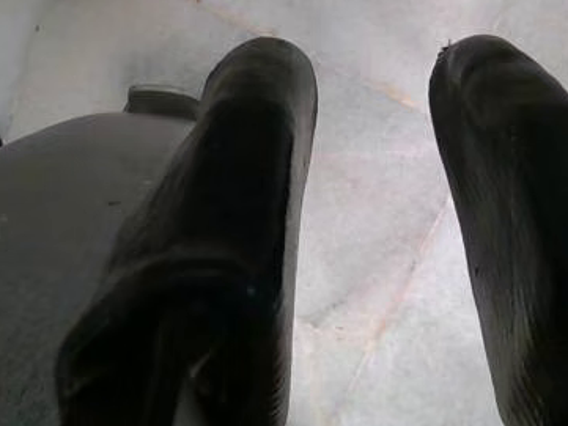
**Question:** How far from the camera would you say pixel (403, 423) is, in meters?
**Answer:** 0.715 m

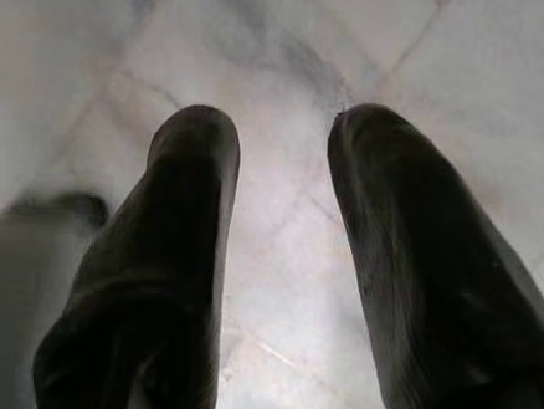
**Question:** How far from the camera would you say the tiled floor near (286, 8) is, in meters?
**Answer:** 0.634 m

